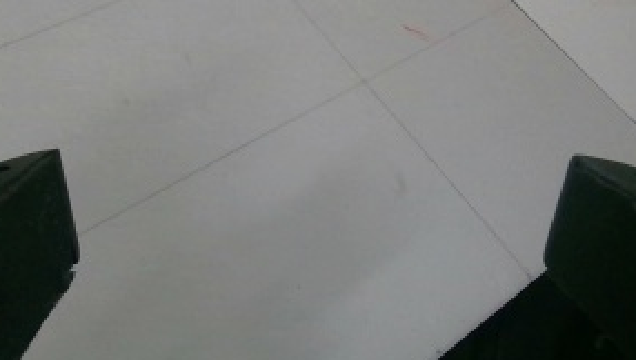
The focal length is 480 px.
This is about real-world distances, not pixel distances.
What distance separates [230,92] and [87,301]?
10.0 cm

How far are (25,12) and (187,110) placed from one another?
86mm

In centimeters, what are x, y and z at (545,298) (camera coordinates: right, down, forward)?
(9.2, 4.9, 20.1)

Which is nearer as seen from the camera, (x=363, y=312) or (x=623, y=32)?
(x=363, y=312)

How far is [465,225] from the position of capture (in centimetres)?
19.6

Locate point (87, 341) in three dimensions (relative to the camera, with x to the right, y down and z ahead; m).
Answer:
(-0.076, 0.053, 0.149)

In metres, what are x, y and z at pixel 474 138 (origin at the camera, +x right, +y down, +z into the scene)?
(0.067, -0.017, 0.217)

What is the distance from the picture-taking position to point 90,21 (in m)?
0.207

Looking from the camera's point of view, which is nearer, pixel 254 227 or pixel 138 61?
pixel 254 227

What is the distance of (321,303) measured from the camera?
17.1 cm

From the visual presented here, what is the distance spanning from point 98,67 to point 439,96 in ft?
0.484

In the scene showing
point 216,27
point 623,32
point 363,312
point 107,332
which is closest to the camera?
point 107,332

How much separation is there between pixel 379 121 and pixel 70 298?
0.139 m

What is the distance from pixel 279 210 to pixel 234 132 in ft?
0.125

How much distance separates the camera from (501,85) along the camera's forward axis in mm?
233

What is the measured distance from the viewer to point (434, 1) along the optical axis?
250mm

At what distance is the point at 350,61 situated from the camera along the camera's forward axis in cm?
22.3

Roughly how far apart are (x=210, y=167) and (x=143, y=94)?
0.142 feet

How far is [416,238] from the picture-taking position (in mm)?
190

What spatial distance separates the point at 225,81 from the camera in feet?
0.676

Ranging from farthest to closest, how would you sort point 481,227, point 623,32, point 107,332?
point 623,32 > point 481,227 > point 107,332

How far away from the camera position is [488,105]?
0.227 meters

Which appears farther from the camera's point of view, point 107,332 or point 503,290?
point 503,290
